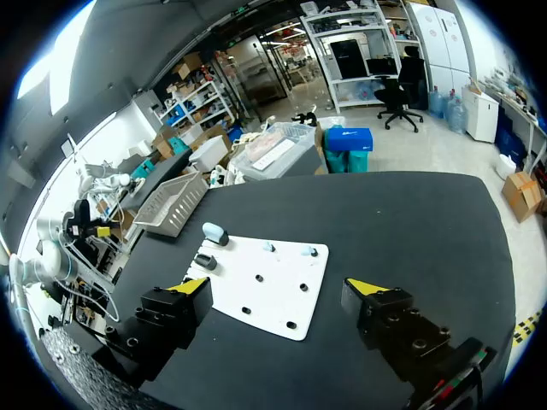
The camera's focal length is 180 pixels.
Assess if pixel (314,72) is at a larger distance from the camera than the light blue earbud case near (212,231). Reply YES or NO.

YES.

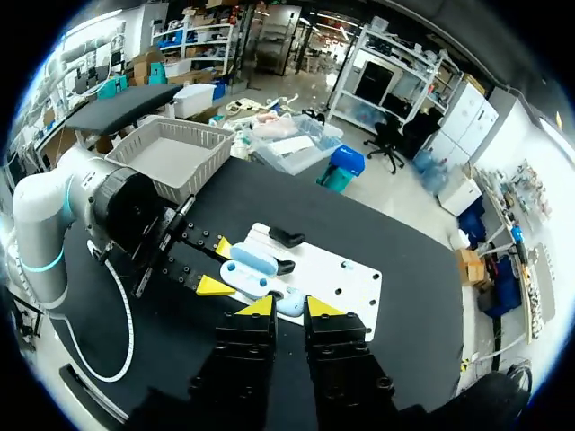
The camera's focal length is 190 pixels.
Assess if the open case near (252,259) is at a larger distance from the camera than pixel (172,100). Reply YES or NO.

NO.

